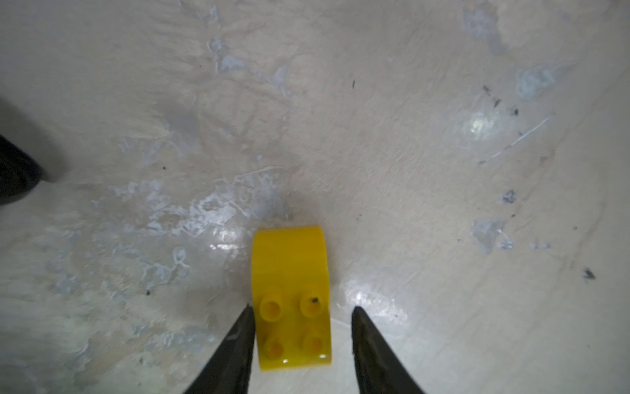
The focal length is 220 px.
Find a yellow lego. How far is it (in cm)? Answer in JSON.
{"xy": [289, 261], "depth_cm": 8.9}
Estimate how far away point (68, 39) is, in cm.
9.1
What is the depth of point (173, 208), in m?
0.102
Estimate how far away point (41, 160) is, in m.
0.097
